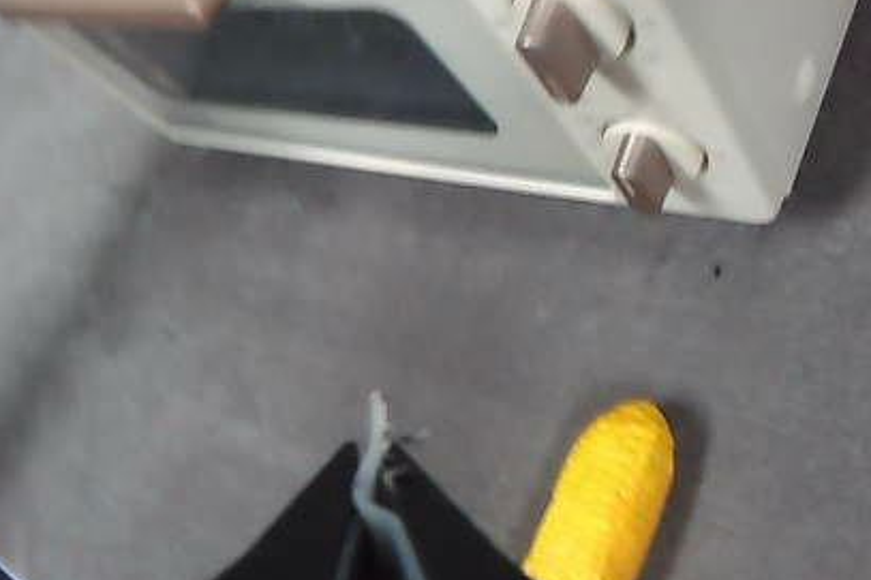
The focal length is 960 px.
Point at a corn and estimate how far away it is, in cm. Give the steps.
Position in the image: (602, 516)
Edge pixels: (553, 488), (659, 530)
Size in pixels = sqrt((659 - 553)**2 + (530 - 488)**2) = 114 px
Actual size ~ 3.9 cm
Depth = focal length * actual size / size in pixels = 960 * 3.9 / 114 = 32.8 cm
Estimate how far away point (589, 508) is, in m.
0.340
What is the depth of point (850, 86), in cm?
39.2
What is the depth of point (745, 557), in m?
0.340
